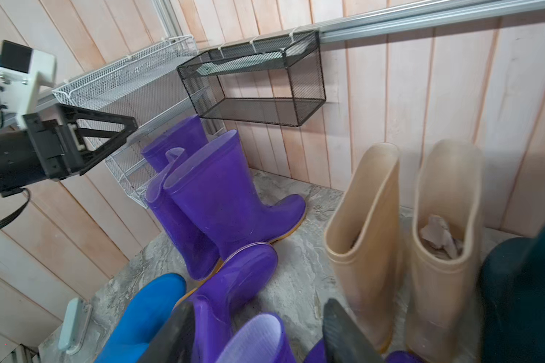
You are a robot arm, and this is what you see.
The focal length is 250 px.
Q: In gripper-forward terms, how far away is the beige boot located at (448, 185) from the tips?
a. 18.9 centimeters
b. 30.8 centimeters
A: a
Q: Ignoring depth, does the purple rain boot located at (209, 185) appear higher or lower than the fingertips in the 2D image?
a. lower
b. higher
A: b
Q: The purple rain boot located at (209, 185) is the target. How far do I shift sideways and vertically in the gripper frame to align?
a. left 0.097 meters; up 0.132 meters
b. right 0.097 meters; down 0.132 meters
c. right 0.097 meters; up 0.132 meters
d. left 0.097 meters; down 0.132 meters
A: d
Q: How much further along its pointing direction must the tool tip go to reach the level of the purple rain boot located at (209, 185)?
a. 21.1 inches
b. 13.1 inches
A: b
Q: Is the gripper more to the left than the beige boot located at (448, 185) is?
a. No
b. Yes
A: b
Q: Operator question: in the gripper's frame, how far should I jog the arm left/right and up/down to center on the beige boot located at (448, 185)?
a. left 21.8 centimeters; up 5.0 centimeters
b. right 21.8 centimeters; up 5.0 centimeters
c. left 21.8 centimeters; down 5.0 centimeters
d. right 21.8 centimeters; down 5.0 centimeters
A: d
